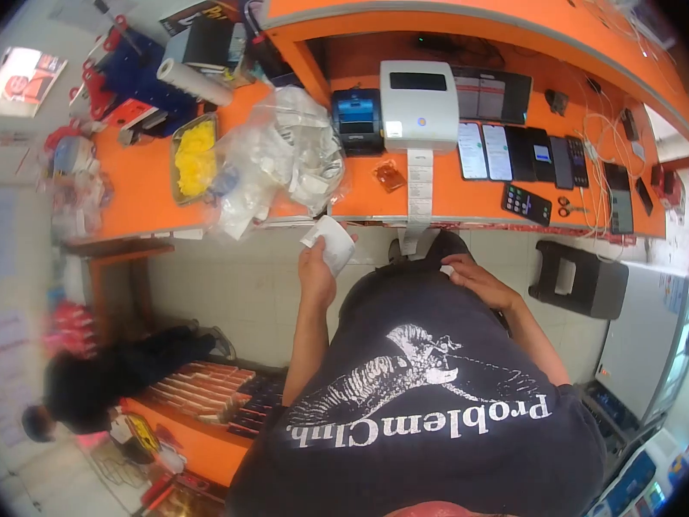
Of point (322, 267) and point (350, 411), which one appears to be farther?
point (322, 267)

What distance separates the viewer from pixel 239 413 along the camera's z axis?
1159 millimetres

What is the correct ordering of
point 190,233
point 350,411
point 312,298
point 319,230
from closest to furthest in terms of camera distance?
point 350,411
point 312,298
point 319,230
point 190,233

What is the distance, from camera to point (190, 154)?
753 mm

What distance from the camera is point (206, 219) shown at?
0.717m

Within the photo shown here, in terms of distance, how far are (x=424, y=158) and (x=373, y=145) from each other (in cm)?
13.8

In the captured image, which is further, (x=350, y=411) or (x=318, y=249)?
(x=318, y=249)

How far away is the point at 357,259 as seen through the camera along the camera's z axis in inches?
59.39

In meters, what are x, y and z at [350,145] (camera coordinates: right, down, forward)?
(0.018, -0.295, 0.647)

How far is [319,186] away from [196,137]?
1.725ft

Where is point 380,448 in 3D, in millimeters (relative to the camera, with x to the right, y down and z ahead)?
(32, 156, 175)

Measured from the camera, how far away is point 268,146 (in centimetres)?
59.1

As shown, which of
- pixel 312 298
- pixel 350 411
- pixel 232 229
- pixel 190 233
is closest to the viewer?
pixel 350 411

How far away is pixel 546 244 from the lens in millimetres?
1154

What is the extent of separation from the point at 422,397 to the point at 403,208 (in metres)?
0.550

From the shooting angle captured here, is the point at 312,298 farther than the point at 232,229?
No

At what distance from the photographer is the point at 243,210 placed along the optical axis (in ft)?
2.182

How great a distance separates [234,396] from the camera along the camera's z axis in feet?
4.216

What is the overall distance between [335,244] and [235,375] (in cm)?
139.9

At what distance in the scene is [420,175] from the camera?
2.009 ft

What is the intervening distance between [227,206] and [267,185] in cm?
12.2

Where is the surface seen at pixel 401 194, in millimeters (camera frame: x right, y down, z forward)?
(151, -170, 678)

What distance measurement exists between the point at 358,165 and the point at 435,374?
23.12 inches
